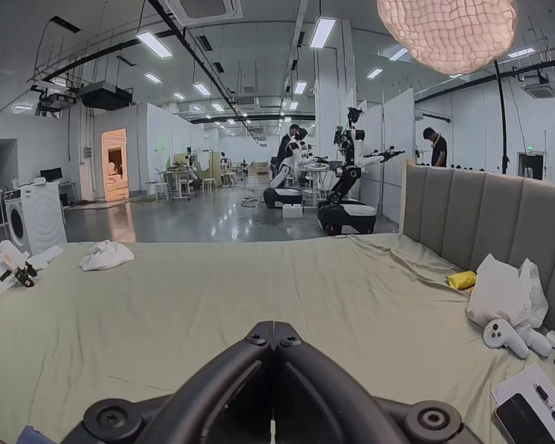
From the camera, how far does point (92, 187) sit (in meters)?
5.716

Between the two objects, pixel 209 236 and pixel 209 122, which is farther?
pixel 209 122

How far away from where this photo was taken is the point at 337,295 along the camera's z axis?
0.599 metres

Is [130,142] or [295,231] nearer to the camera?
[295,231]

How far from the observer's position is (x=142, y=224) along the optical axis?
11.572 ft

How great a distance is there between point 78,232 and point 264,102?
6.361 metres

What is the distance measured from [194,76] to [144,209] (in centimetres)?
440.1

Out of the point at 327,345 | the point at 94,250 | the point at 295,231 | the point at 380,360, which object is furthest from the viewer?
the point at 295,231

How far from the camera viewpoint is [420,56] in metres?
0.912

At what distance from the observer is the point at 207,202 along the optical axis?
503.6 cm

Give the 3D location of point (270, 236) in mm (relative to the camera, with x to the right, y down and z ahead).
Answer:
(-83, 169, 2779)

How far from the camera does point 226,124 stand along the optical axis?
664.6cm

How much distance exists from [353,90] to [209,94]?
4.940m

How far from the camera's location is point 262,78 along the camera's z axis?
6.680 m

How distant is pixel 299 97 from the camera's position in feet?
21.464

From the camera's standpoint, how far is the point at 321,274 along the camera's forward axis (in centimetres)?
72.1

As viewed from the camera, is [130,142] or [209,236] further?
[130,142]

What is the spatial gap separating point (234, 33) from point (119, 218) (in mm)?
5526

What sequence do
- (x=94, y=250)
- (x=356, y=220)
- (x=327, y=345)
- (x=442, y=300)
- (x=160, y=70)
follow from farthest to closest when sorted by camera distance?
(x=160, y=70), (x=356, y=220), (x=94, y=250), (x=442, y=300), (x=327, y=345)

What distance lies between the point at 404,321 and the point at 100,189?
8.027 m

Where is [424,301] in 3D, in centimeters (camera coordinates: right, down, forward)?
(39.3, 21.3, 52.1)

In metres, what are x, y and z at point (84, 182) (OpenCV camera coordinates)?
(-5.803, -1.191, 5.365)

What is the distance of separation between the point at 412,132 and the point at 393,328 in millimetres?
2523
